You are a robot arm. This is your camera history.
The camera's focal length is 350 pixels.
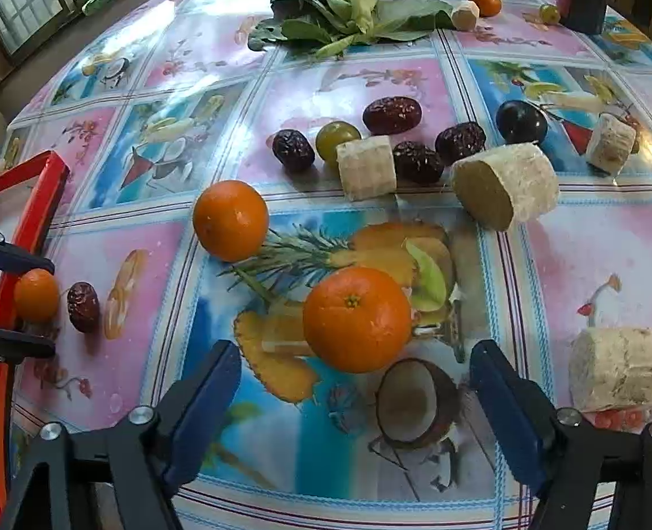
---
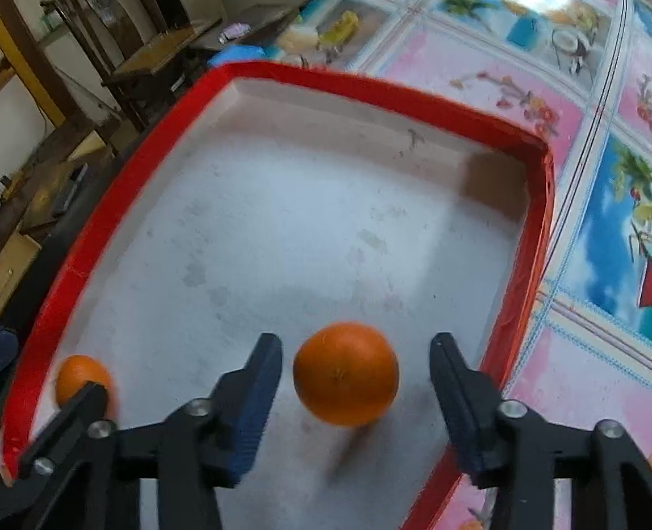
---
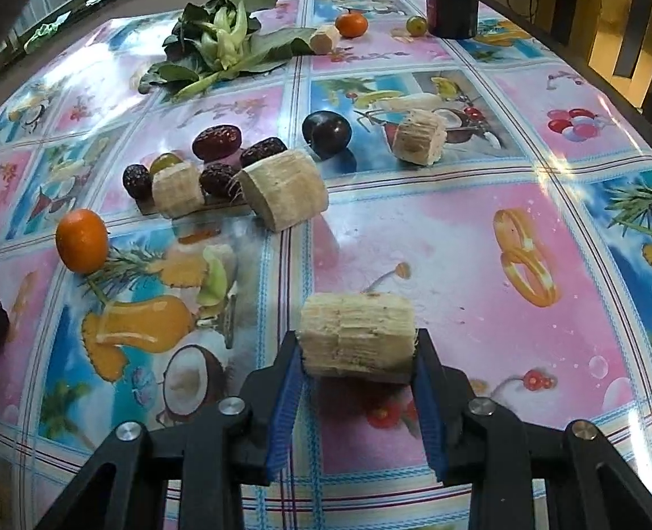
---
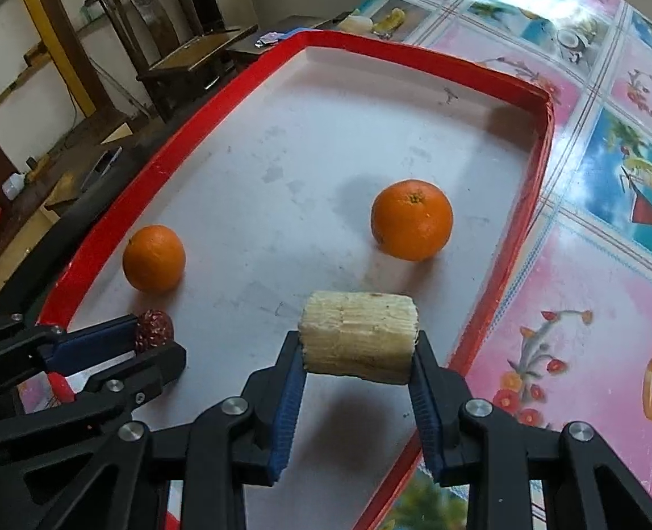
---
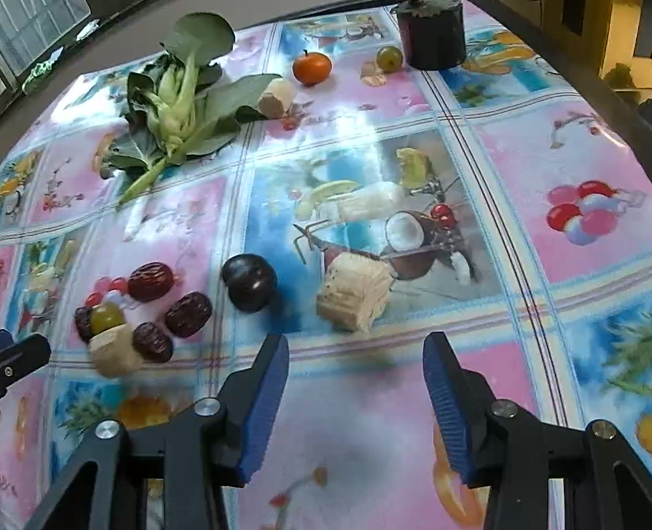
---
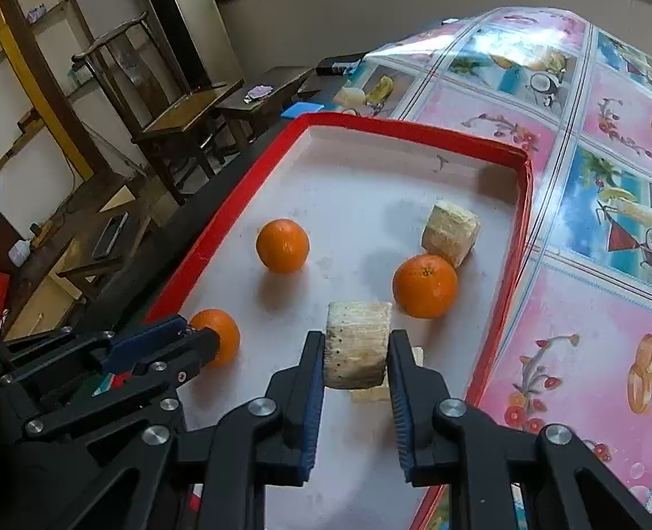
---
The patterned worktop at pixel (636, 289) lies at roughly 157 mm from the camera.
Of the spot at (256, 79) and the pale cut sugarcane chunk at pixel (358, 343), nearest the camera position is the pale cut sugarcane chunk at pixel (358, 343).
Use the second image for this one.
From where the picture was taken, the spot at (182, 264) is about 161 mm away.
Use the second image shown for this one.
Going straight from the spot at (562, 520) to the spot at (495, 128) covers 171 mm.
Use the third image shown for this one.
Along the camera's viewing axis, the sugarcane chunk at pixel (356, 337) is 100 mm out.
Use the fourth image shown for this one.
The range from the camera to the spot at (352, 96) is 214 mm.
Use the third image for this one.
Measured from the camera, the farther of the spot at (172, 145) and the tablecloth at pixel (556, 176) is the spot at (172, 145).
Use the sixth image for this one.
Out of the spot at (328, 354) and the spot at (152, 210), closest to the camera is the spot at (328, 354).
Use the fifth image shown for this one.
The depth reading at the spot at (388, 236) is 164 mm.
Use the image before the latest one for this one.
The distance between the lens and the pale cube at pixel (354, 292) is 125 mm.
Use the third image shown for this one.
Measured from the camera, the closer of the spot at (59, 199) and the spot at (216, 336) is the spot at (216, 336).
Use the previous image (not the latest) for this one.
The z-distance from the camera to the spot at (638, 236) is 116 mm.
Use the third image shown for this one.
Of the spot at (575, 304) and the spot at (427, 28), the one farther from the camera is the spot at (427, 28).
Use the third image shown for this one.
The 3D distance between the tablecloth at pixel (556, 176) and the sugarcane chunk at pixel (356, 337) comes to 145 mm.
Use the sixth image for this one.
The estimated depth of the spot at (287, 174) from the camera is 281 mm.
